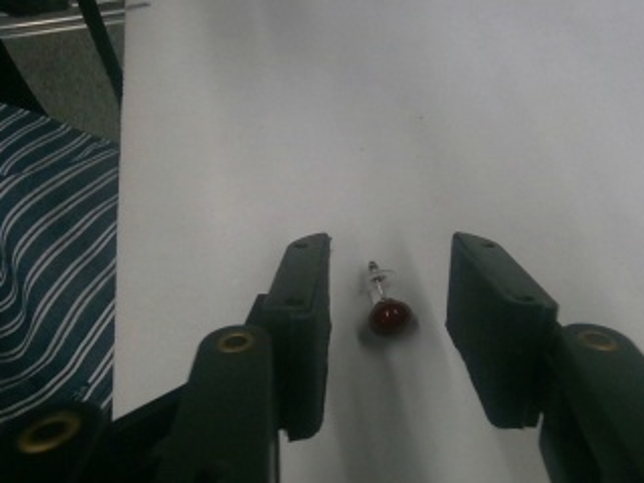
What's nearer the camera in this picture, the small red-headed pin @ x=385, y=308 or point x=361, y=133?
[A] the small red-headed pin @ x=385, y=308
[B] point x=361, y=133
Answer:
[A] the small red-headed pin @ x=385, y=308
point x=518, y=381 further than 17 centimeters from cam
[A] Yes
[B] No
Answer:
[B] No
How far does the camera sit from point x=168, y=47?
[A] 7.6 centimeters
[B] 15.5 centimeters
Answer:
[B] 15.5 centimeters
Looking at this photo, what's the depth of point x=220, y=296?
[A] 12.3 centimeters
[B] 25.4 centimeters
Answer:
[A] 12.3 centimeters
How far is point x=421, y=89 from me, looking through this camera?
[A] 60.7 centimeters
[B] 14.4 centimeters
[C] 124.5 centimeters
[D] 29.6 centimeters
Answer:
[B] 14.4 centimeters
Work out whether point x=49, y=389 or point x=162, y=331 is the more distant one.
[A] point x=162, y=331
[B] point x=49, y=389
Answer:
[B] point x=49, y=389
